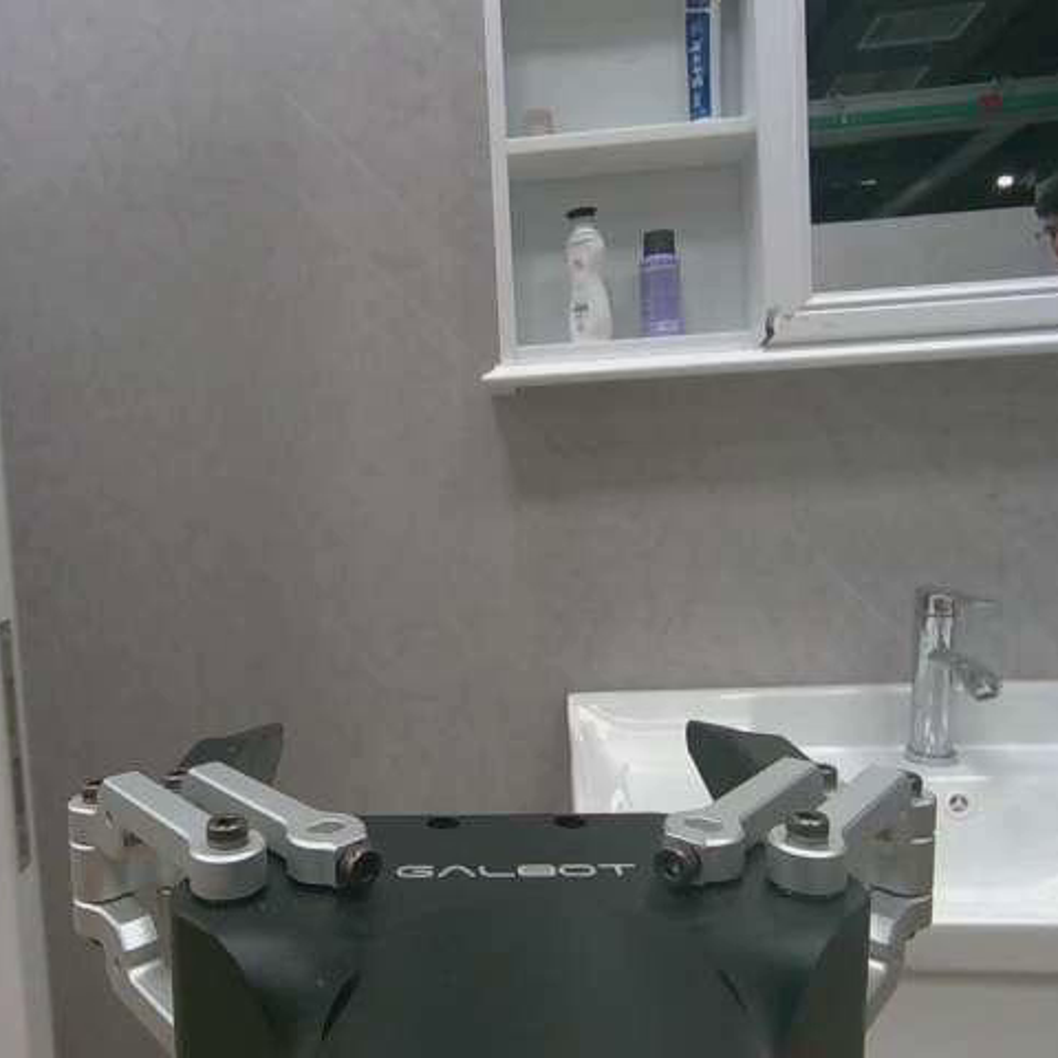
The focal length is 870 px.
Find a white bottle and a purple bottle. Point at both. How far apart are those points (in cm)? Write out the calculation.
White bottle: at (594, 325), depth ≈ 92.4 cm
Purple bottle: at (662, 296), depth ≈ 93.1 cm
Difference in the image plane ≈ 8.2 cm
Depth difference = 93.1 - 92.4 = 0.7 cm
Distance = √(difference in the image plane² + depth difference²) = √(8.2² + 0.7²) = 8.2 cm
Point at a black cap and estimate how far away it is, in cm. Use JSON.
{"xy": [655, 241], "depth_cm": 93.5}
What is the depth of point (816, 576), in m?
1.004
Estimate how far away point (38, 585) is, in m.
1.122
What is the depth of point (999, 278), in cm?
87.9
